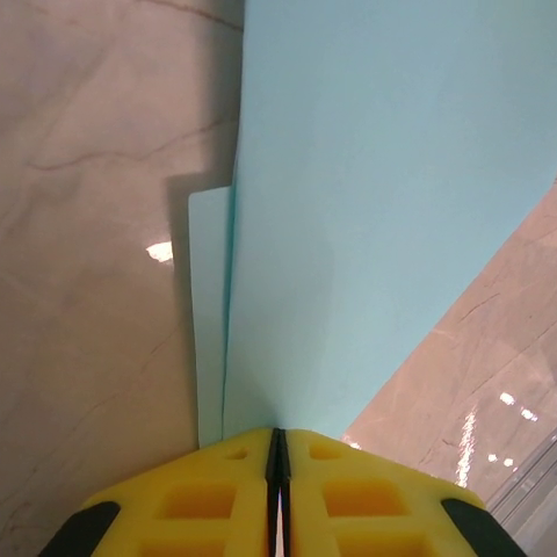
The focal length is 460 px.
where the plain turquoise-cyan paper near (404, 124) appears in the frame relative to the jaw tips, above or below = Above.
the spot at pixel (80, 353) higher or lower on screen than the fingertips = Higher.
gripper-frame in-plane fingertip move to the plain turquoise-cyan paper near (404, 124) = Right by 2 centimeters, then up by 6 centimeters.
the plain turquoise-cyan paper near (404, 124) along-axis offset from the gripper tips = 2 centimeters.
